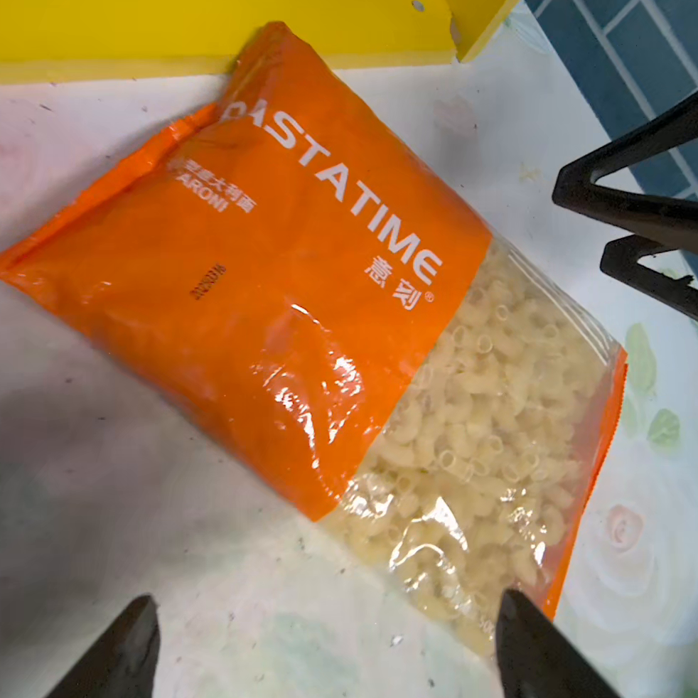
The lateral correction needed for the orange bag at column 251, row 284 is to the left.
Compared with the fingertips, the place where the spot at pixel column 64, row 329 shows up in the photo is higher.
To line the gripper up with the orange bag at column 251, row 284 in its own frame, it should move 1.0in to the left and 0.9in up.
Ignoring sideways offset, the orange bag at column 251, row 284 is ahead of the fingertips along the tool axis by 4.3in.
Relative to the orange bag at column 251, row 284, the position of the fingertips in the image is lower.
